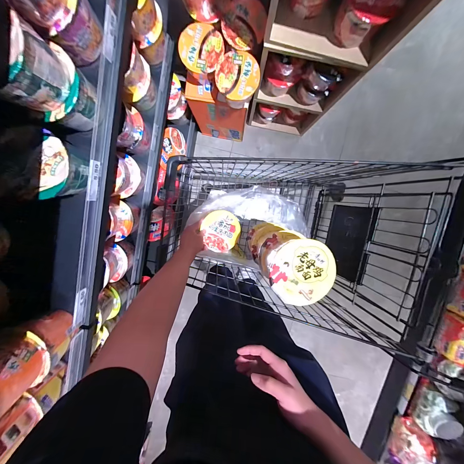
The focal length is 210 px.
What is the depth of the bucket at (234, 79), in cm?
67.1
